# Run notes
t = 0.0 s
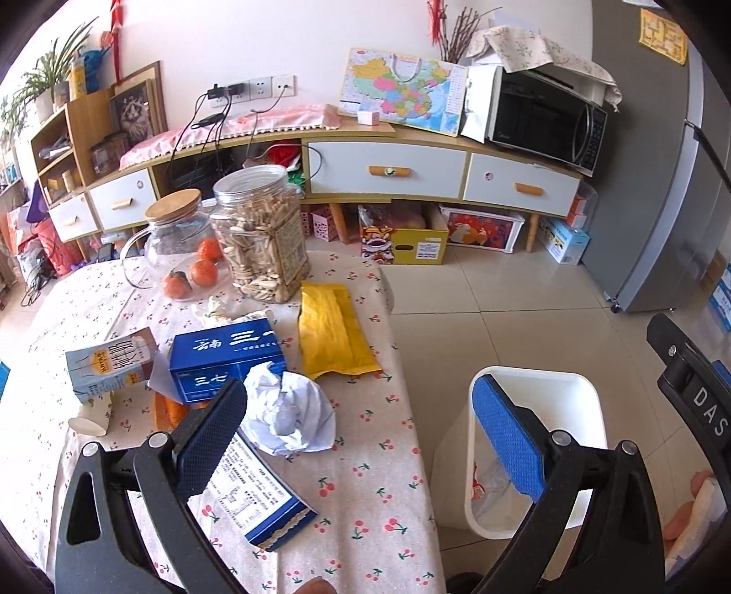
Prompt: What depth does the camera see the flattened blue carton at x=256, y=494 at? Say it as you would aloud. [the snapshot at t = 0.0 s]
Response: Seventeen centimetres.

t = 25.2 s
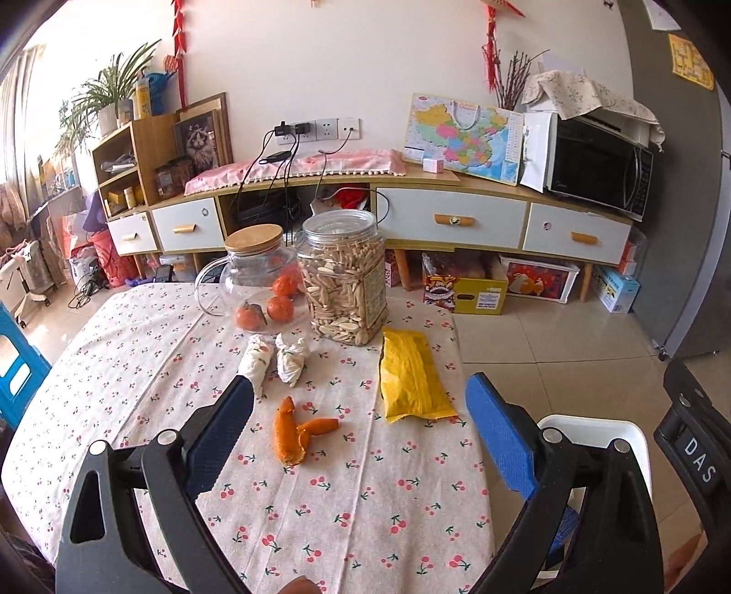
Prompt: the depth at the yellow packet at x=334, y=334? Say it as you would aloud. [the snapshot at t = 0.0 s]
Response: Twenty-nine centimetres.

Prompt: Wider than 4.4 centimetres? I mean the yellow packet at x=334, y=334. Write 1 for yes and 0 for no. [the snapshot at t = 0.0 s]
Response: 1

